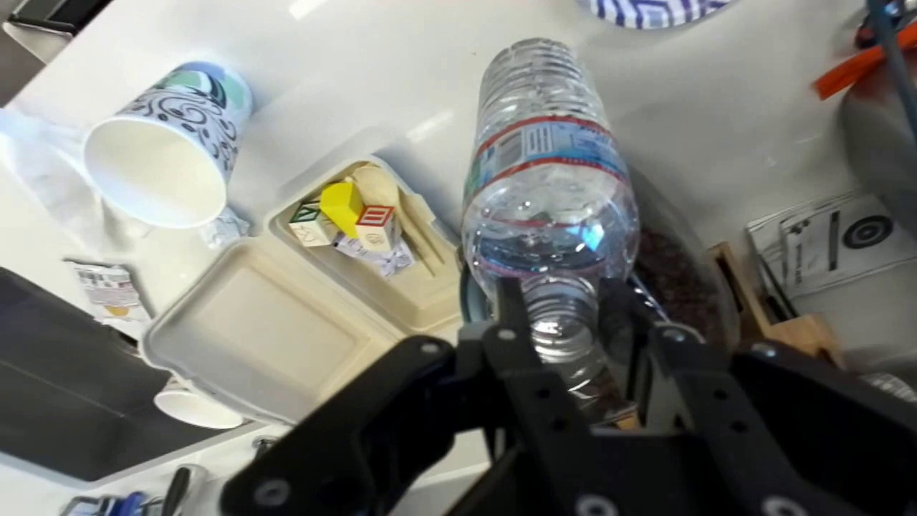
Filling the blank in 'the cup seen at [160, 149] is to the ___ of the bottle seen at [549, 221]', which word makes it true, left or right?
left
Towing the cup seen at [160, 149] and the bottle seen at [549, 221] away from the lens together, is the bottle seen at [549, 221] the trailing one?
yes
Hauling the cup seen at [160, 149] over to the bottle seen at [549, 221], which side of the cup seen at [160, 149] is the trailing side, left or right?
left
